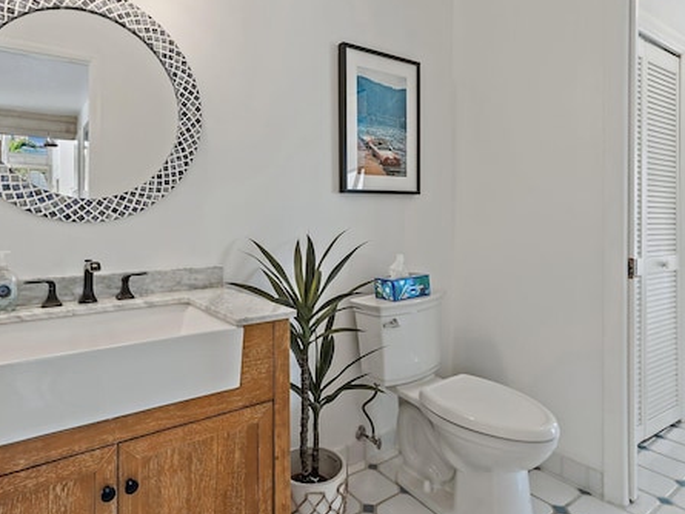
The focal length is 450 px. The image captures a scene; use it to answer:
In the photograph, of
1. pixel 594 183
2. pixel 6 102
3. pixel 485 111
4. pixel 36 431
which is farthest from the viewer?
pixel 485 111

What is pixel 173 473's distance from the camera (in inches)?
41.8

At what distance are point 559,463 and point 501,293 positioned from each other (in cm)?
77

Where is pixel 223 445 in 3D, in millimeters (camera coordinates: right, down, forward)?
(-308, 481, 1140)

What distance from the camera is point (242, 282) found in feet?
5.58

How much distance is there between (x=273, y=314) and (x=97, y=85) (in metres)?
0.94

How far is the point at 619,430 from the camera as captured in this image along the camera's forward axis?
1.94m

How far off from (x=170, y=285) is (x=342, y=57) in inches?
47.7

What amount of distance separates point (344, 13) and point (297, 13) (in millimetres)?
252

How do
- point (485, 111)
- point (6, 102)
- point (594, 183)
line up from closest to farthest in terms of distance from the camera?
point (6, 102)
point (594, 183)
point (485, 111)

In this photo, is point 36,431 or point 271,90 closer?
point 36,431

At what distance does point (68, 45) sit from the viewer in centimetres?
128

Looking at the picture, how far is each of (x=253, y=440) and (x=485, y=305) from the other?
1.55 meters

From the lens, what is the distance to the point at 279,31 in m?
1.74

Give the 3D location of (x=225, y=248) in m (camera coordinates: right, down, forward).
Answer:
(-0.45, -0.03, 1.64)

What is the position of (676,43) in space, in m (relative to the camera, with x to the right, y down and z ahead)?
(1.67, -1.08, 2.40)

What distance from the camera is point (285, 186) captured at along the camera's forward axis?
180 centimetres

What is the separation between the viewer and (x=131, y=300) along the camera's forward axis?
4.36ft

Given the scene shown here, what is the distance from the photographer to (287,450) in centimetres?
126

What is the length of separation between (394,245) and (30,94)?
1.60 metres

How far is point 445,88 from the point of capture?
2404mm

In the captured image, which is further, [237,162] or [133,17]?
[237,162]
